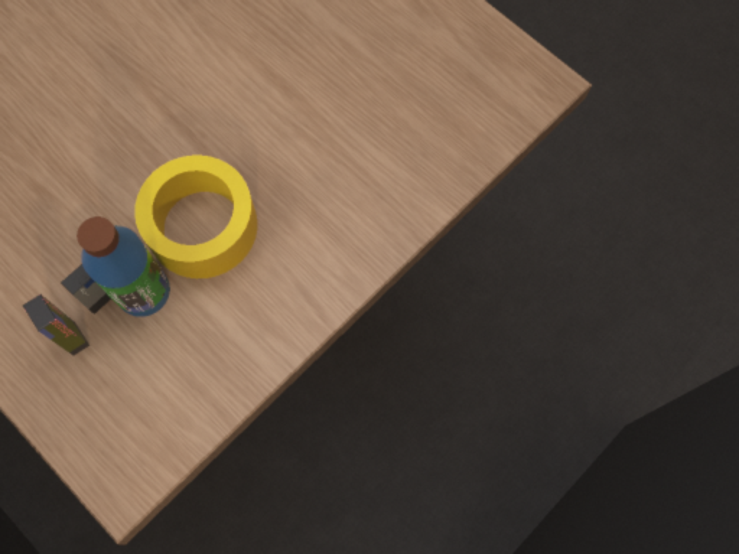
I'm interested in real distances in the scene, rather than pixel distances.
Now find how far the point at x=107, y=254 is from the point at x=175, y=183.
15 cm.
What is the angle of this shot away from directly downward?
19°.
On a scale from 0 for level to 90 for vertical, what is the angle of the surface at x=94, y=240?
0°.
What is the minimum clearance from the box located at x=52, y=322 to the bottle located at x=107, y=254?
4 cm.
